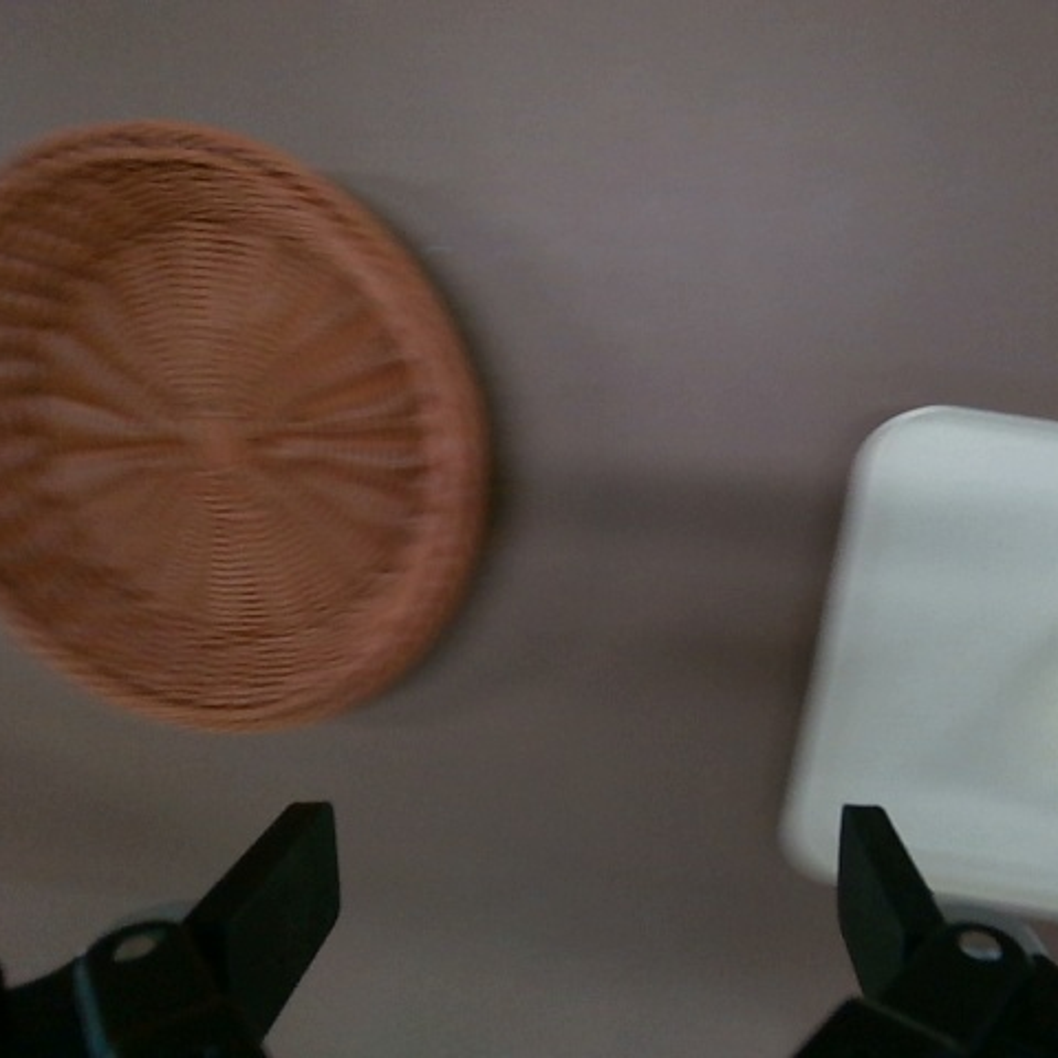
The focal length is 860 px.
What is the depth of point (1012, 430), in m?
0.426
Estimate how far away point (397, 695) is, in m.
0.486
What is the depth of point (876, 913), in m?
0.120
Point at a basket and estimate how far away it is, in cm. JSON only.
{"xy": [219, 424], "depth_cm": 45.2}
